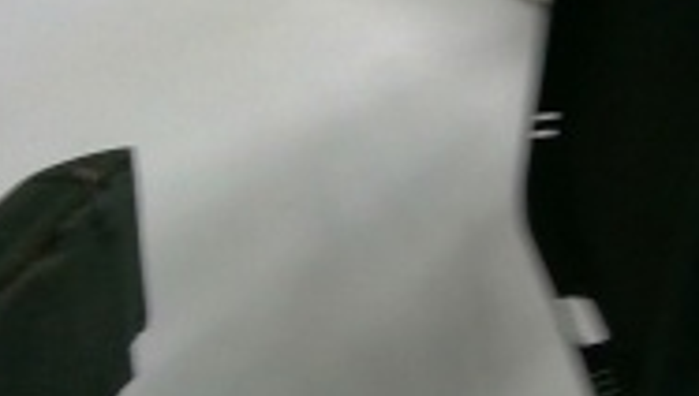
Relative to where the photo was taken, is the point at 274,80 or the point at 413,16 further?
the point at 413,16

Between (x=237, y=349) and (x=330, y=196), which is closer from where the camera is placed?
(x=237, y=349)

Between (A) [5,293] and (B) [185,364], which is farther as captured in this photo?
(B) [185,364]

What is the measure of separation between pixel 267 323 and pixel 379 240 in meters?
0.046

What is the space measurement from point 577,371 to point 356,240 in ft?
0.252

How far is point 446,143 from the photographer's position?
0.290m

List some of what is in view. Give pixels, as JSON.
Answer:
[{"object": "case", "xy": [693, 99]}]

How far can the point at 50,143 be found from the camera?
0.910ft

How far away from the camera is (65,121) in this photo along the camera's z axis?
0.285 meters

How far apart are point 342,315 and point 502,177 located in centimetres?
8.1

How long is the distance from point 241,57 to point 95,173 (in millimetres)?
233

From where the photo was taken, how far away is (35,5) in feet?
1.087

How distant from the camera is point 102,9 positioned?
33.2 centimetres

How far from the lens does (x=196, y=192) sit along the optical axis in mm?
266

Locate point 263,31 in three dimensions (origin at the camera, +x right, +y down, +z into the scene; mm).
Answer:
(-34, -67, 328)

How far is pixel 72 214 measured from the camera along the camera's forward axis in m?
0.081

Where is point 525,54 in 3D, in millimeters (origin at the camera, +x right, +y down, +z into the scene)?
(72, -59, 329)

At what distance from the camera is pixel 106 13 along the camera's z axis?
331 mm
